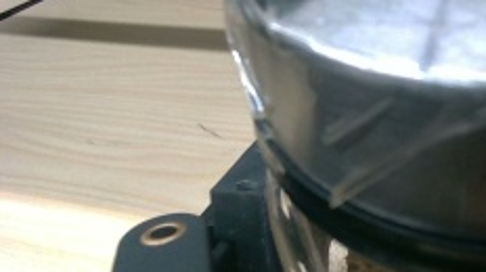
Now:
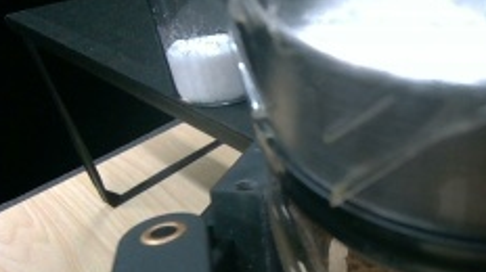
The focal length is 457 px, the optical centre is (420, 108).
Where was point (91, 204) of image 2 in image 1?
out of view
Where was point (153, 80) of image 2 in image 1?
out of view
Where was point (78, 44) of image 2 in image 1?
out of view
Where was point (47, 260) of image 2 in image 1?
out of view
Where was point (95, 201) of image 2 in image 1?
out of view
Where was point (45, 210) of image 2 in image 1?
out of view
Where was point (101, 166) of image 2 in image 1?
out of view
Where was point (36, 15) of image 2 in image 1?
out of view
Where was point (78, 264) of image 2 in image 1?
out of view
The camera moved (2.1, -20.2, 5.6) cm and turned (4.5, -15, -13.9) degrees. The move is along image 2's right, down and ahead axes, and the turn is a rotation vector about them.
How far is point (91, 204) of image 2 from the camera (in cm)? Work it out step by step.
Same point in image 1: out of view, so can't triangulate
Estimated depth ≈ 47.1 cm
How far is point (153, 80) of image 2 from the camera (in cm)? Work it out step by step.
Same point in image 1: out of view, so can't triangulate
Estimated depth ≈ 30.2 cm
